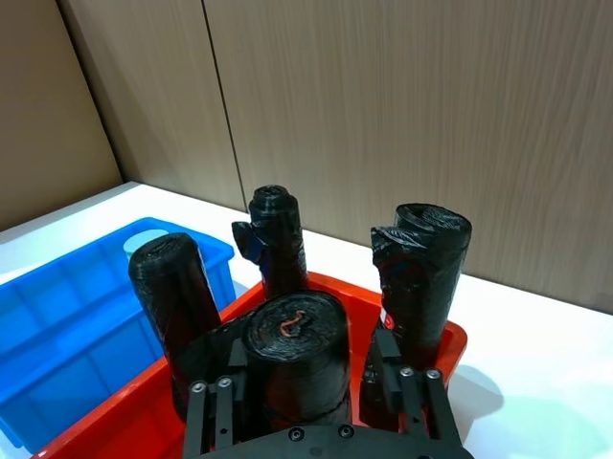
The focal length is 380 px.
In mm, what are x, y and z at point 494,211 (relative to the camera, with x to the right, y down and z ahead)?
(196, -19, 388)

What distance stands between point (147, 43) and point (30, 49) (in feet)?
0.876

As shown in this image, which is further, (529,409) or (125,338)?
(125,338)

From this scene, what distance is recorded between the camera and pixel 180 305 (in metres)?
0.223

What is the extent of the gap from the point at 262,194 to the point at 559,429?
27.9cm

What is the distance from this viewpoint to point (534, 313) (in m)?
0.375

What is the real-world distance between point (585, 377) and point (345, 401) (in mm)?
262

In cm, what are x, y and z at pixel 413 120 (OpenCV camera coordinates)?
(11.5, -11.7, 39.8)

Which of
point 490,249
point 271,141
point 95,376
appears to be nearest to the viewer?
point 95,376

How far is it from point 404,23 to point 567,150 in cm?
18.9

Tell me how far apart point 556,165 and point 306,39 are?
0.968 feet

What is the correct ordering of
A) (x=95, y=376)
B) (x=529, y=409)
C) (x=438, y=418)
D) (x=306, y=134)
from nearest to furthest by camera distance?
(x=438, y=418), (x=529, y=409), (x=95, y=376), (x=306, y=134)

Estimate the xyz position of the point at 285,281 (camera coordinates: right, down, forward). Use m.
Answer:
(-0.015, 0.042, 0.305)

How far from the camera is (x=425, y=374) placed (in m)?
0.138

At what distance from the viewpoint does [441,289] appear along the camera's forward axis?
0.736 feet

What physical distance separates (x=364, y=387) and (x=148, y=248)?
17.8 centimetres

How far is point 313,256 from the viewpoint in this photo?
51.4 cm

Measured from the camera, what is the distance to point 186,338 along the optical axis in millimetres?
234

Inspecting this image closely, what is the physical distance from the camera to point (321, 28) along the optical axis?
416 millimetres

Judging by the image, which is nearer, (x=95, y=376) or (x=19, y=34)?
(x=95, y=376)

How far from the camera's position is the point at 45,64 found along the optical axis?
0.722 meters

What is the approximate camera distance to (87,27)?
0.701 m

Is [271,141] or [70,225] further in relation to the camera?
[70,225]
